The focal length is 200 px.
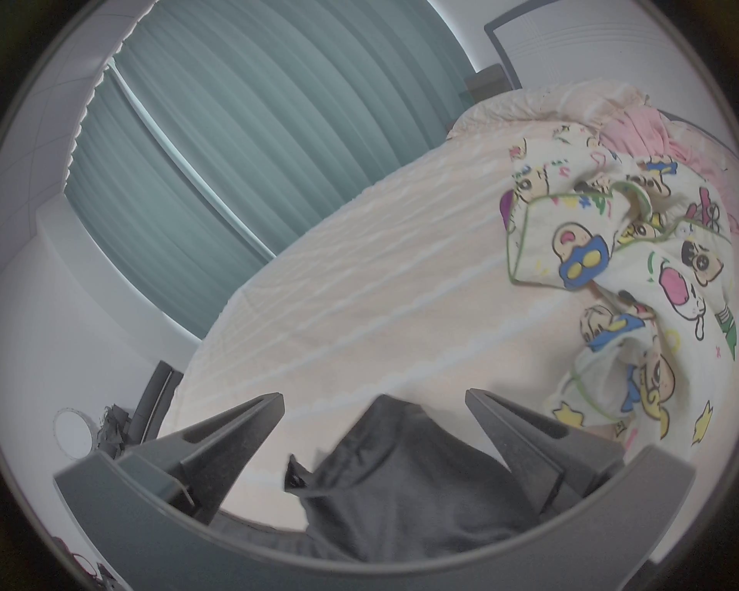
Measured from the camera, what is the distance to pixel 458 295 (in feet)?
0.623

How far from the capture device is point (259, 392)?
27.4cm

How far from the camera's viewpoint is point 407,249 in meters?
0.302

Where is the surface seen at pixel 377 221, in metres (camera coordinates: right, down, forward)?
(0.021, -0.180, 0.465)

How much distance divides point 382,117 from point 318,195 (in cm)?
60.7

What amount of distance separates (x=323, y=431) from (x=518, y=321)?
20.1 cm

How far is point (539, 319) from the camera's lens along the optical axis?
0.124 meters

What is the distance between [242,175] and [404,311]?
1368 millimetres

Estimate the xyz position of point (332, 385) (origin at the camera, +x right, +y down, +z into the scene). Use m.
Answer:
(-0.040, 0.098, 0.206)

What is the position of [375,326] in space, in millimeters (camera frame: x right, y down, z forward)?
(8, 35, 230)

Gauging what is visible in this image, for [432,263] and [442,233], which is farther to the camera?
[442,233]

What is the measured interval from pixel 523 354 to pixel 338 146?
1.280 metres

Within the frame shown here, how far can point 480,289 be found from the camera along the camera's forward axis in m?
0.178

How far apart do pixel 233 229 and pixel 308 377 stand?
1.421 m

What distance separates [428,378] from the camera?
0.502 feet

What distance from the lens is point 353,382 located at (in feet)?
0.633

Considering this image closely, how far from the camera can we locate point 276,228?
1.247 m

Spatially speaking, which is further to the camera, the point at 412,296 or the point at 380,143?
the point at 380,143

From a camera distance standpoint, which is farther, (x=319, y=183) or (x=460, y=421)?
(x=319, y=183)

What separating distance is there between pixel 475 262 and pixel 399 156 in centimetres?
116.5

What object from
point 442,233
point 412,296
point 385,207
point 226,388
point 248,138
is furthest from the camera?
point 248,138

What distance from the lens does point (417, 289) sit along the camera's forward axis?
0.231m

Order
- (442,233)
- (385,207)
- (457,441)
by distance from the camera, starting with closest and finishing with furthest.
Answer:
(457,441), (442,233), (385,207)
